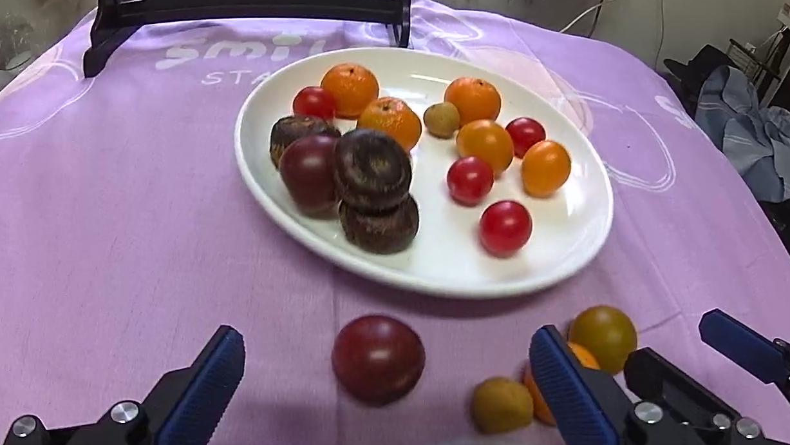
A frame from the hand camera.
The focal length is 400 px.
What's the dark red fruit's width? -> 1.5in.
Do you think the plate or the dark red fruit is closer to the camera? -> The dark red fruit.
